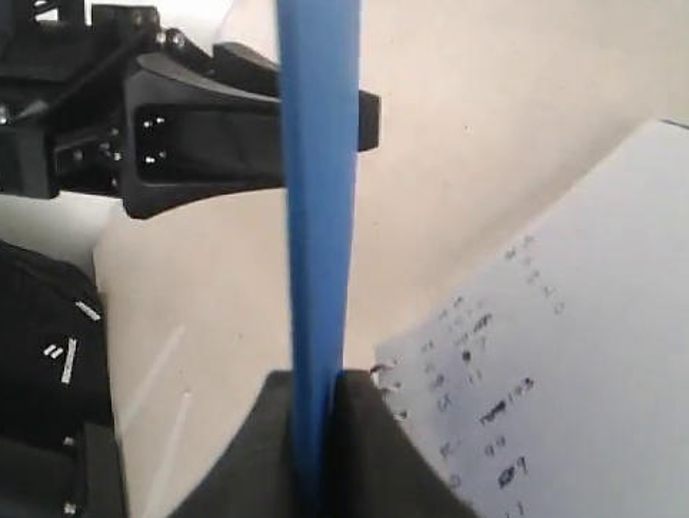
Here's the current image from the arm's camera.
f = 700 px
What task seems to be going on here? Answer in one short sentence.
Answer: A robot gripper seems to be holding a pen-like object near a page, perhaps to write or to move it.
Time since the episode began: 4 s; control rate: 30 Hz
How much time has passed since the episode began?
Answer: 4 s
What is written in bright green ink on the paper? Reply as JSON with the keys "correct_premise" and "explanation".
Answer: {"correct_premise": false, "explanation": "The writing on the paper is dark, not bright green."}
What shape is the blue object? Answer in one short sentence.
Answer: It is long, thin and straight, like a stick.
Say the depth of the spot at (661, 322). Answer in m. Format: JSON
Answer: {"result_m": 0.232}
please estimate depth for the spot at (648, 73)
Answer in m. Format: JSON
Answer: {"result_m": 0.282}
